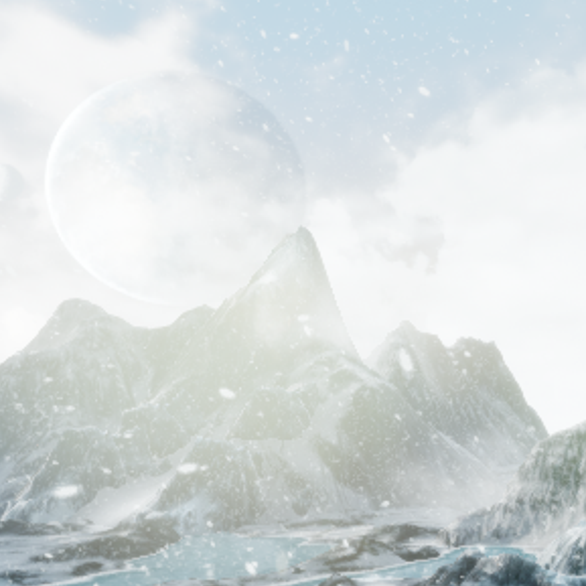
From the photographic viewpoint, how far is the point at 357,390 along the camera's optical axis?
184 ft

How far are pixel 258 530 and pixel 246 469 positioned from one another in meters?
7.65

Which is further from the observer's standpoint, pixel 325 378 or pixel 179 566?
pixel 325 378

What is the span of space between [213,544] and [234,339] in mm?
36692

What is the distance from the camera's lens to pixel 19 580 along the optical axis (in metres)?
23.7

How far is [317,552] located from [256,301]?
4874 cm

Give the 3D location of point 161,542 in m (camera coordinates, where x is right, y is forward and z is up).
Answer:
(-6.59, 34.45, -13.21)

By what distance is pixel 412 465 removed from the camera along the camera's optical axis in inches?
1950

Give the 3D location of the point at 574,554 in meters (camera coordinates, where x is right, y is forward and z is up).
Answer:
(8.63, 18.64, -8.08)

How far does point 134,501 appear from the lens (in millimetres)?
48157

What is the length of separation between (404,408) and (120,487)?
23.8 meters

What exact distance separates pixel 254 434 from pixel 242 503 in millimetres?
9636

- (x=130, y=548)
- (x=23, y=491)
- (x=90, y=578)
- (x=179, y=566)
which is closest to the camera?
(x=90, y=578)

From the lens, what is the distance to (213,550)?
111 feet

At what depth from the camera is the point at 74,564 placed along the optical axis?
26183 mm

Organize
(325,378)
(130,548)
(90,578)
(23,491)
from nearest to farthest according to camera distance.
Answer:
(90,578), (130,548), (23,491), (325,378)

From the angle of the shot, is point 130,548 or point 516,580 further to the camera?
point 130,548

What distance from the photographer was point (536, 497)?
27752mm

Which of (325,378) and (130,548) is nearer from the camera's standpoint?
(130,548)

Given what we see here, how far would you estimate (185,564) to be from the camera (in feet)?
92.7

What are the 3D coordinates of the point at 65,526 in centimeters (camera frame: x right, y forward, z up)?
(-1410, 4299, -1518)

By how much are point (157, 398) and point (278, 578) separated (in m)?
50.3

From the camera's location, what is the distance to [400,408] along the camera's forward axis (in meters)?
54.6
